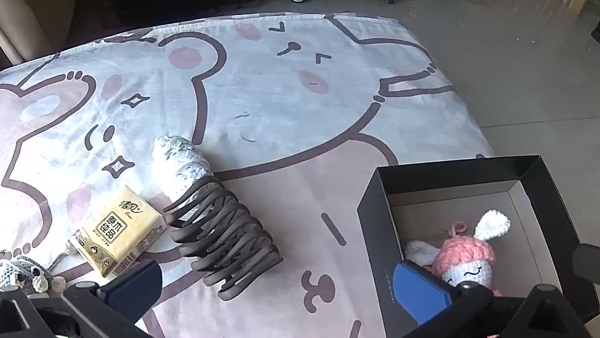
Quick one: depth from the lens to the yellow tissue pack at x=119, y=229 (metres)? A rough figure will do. The camera is 0.28 m from the yellow tissue pack at x=119, y=229.
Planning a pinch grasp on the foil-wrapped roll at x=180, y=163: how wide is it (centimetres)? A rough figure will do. 6 cm or so.
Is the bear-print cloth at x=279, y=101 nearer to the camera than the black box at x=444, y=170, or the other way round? Should be the black box.
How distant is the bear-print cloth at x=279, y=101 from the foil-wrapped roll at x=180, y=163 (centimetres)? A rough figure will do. It comes to 16 cm.
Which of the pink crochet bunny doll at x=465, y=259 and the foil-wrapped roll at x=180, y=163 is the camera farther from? The foil-wrapped roll is further away.
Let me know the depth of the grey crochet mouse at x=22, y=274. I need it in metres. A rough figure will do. About 0.23 m.
